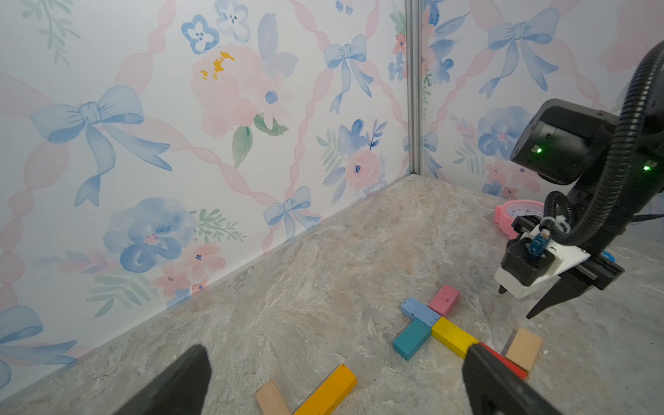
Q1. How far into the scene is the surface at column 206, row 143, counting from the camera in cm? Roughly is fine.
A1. 56

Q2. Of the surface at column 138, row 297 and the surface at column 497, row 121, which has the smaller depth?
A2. surface at column 138, row 297

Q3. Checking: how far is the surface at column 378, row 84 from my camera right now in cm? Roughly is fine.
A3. 80

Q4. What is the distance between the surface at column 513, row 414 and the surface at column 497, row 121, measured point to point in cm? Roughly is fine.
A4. 80

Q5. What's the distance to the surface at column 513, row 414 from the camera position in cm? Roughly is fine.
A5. 7

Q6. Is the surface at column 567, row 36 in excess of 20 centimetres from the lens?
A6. yes

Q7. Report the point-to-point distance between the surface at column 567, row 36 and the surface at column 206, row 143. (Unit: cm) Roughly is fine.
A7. 78

